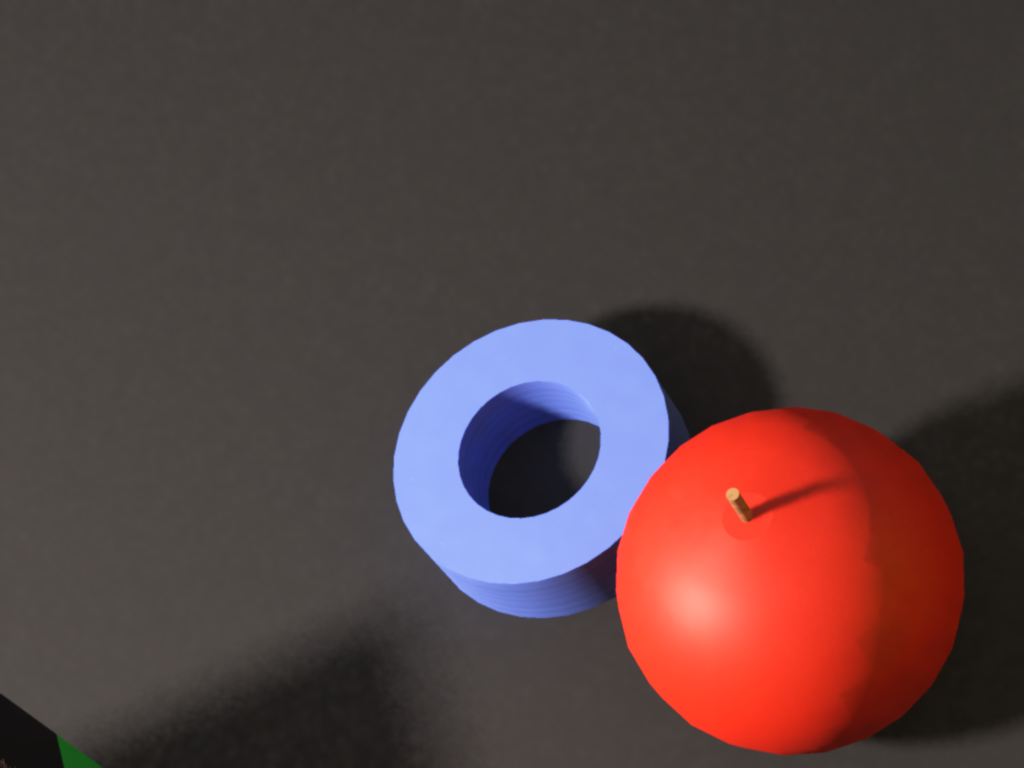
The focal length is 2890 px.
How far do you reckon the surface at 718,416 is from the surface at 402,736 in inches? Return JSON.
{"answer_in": 3.8}
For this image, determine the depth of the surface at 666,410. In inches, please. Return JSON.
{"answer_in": 23.8}
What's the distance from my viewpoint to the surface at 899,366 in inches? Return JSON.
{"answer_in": 24.1}
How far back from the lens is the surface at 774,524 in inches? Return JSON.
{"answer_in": 21.1}
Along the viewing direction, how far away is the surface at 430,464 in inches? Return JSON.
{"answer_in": 24.3}
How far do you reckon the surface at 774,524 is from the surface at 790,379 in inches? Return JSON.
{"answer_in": 3.5}
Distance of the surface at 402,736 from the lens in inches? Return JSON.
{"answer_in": 24.1}
